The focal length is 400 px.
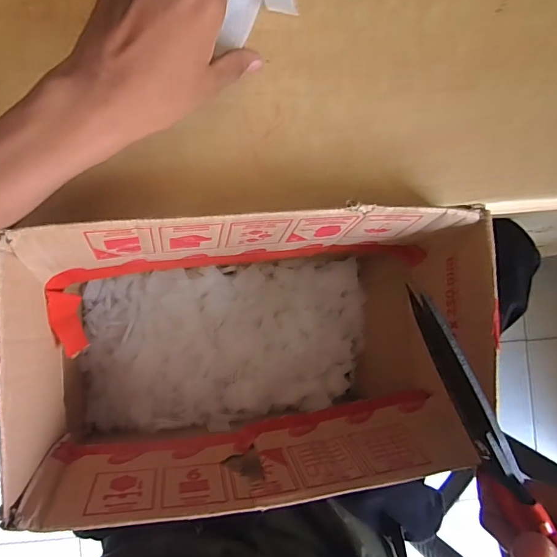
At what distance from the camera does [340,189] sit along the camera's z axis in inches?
12.52

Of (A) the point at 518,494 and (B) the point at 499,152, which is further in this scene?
(B) the point at 499,152

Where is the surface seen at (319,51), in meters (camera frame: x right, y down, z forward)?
(0.027, -0.166, 0.323)

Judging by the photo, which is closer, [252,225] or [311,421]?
[252,225]

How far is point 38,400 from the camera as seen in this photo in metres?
0.243

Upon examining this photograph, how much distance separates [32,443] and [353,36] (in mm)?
364

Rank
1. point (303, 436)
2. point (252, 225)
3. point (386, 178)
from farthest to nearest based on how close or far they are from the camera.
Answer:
point (386, 178) → point (303, 436) → point (252, 225)

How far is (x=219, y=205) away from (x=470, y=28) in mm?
228

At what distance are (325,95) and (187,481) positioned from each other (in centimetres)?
29.1

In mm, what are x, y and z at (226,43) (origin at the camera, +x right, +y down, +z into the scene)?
(-42, -171, 312)

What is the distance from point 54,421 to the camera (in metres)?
0.264

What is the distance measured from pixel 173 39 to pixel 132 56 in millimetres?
24

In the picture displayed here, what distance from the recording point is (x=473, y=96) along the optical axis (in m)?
0.333

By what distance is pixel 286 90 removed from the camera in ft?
1.043

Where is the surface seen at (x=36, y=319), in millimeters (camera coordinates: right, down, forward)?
(-164, 28, 252)

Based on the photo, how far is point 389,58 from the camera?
32.9cm

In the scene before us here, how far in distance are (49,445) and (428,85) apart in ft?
1.239

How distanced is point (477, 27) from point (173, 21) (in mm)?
237

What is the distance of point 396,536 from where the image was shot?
1.393 feet

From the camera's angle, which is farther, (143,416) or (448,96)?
(143,416)

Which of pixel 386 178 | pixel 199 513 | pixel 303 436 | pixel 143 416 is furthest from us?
pixel 143 416

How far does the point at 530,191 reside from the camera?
0.333 meters

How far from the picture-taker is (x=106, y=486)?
0.775 ft
